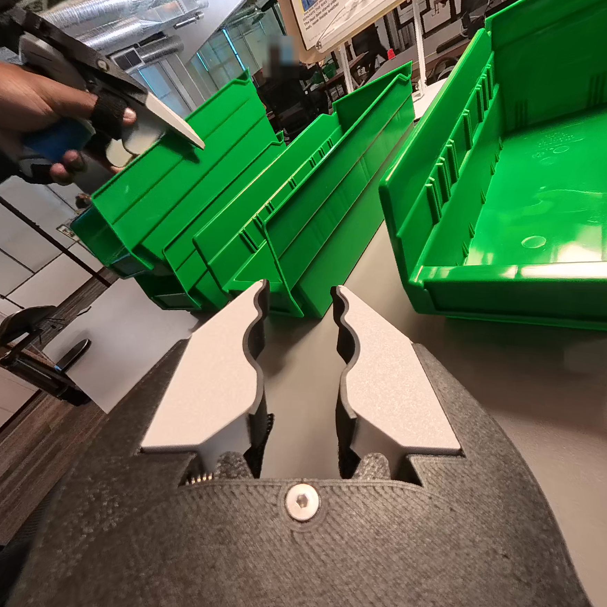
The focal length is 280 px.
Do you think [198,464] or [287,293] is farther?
[287,293]

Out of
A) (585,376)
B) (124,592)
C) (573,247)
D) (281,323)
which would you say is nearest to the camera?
(124,592)

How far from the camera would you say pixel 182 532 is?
0.148 ft

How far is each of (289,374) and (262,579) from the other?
181 mm

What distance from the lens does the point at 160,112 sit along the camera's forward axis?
0.281 meters

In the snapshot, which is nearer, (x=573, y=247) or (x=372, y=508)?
(x=372, y=508)

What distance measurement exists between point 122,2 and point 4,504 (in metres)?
6.348

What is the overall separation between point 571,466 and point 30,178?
437 millimetres

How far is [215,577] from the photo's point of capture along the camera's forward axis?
41 mm

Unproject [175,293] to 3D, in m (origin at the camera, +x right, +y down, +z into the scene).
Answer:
(-0.153, -0.010, 0.333)

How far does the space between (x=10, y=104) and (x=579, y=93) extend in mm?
487

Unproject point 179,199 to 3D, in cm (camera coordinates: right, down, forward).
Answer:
(-13.4, -11.1, 30.3)

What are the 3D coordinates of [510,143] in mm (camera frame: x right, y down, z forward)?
(207, -159, 285)

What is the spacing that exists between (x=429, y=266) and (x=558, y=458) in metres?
0.106

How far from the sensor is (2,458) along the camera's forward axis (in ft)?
7.869

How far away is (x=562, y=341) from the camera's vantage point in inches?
5.63

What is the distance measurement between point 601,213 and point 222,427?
0.255 metres

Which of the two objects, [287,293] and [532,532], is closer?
[532,532]

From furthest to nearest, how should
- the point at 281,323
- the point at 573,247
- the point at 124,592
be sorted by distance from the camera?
1. the point at 281,323
2. the point at 573,247
3. the point at 124,592

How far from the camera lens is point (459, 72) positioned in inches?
7.96

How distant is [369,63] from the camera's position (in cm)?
499.9

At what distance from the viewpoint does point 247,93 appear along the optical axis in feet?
1.186

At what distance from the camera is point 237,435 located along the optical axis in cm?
6.8
